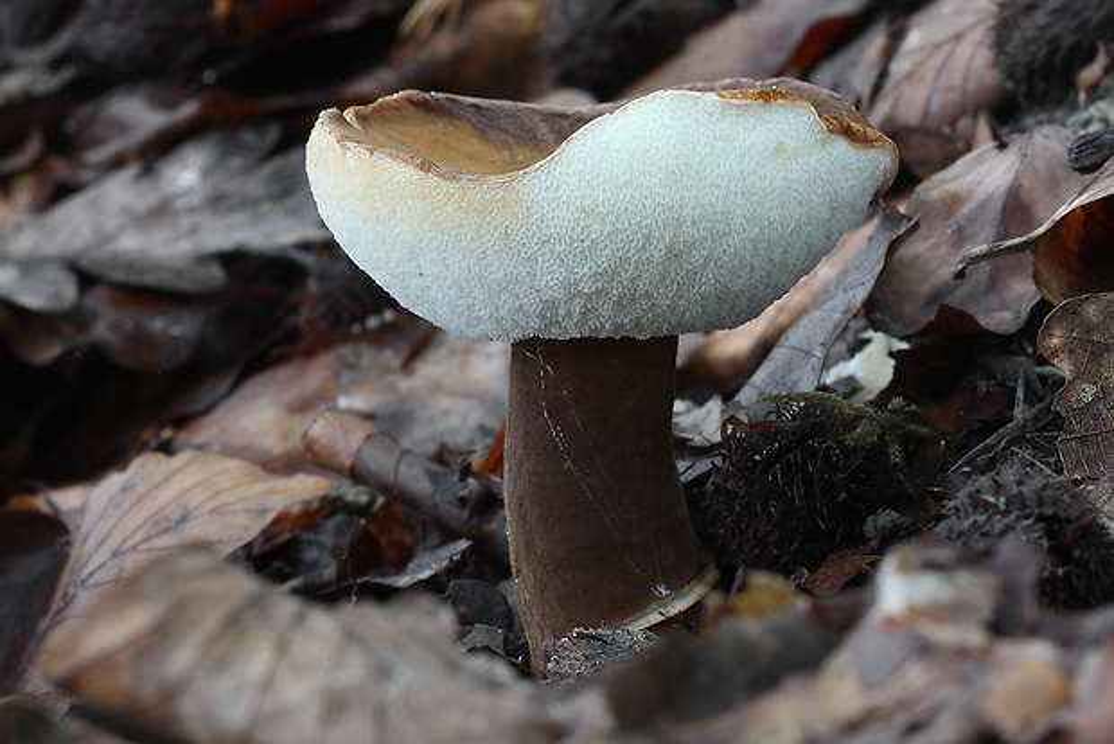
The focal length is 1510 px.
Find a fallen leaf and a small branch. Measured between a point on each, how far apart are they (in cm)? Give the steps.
Fallen leaf: pixel (167, 518), depth ≈ 25.9 cm
Small branch: pixel (410, 478), depth ≈ 26.1 cm
Offset in the image plane ≈ 4.2 cm
Depth offset = 26.1 - 25.9 = 0.2 cm
Total distance = sqrt(offset in the image plane^2 + depth offset^2) = sqrt(4.2^2 + 0.2^2) = 4.2 cm
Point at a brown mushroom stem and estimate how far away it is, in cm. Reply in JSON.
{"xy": [595, 487], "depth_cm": 20.5}
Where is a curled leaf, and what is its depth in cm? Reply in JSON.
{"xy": [971, 223], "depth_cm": 23.2}
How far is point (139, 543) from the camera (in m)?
0.256
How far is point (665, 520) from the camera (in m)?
0.208
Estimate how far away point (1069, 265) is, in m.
0.212
